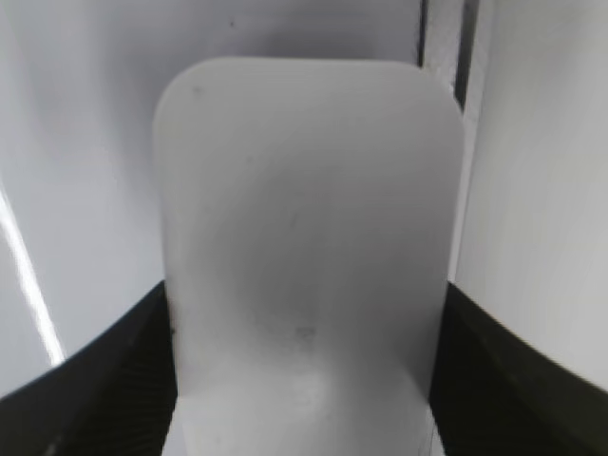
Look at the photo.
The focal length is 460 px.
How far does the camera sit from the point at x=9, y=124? 13.2 centimetres
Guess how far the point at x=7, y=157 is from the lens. 13.6 centimetres
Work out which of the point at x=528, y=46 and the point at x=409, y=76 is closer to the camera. the point at x=409, y=76
